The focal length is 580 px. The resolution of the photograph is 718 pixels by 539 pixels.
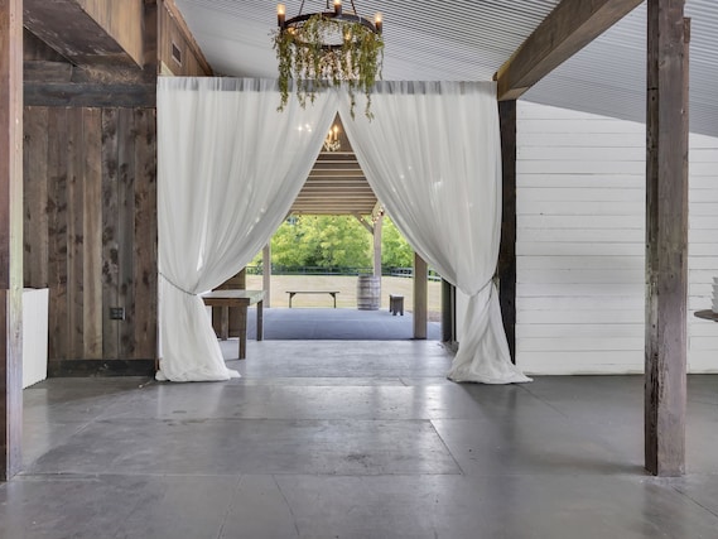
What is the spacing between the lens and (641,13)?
12.0 feet

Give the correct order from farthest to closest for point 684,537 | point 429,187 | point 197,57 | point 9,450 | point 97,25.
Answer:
point 197,57 → point 429,187 → point 97,25 → point 9,450 → point 684,537

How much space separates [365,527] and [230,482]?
0.81 metres

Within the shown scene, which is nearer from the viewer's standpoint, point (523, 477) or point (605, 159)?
point (523, 477)

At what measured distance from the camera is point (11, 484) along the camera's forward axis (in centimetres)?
283

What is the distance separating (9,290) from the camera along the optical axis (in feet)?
9.54

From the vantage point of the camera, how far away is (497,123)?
17.9ft

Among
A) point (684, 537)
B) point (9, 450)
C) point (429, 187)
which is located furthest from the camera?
point (429, 187)

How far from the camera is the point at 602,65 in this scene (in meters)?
4.54

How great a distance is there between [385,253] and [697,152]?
23050 mm

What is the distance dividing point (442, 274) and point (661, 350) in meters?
2.53

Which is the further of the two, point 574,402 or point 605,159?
point 605,159

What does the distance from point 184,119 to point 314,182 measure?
5.38 metres

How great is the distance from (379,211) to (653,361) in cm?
1083

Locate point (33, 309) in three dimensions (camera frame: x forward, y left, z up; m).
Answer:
(4.94, 2.82, -0.35)

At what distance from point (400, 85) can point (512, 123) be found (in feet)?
3.78

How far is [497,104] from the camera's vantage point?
5.53 meters

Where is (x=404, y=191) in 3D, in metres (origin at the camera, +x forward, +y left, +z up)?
(5.34, -0.42, 0.72)

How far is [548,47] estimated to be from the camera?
13.7ft

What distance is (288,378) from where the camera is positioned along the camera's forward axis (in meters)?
5.46

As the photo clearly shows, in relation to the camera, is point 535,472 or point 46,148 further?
point 46,148

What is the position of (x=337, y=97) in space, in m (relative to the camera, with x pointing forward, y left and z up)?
(5.30, 0.20, 1.58)

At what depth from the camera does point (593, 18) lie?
3496 millimetres
